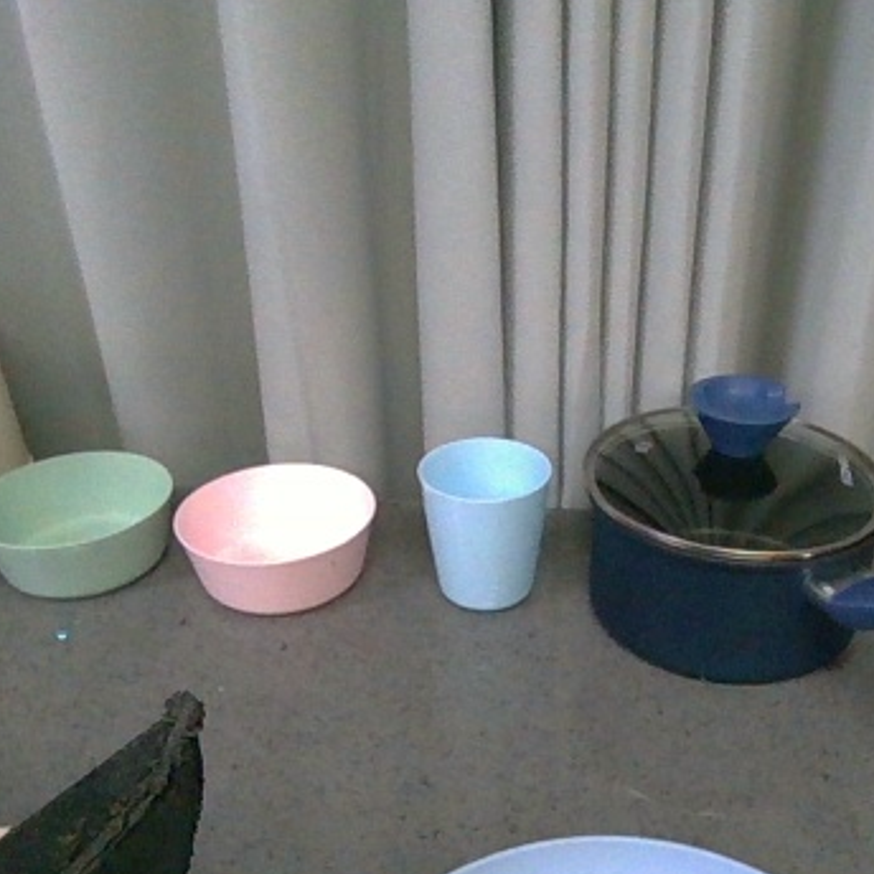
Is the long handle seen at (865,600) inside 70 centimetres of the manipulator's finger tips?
Yep.
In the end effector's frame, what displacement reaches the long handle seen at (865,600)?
Right: 14.8 centimetres; down: 20.1 centimetres; forward: 31.6 centimetres.
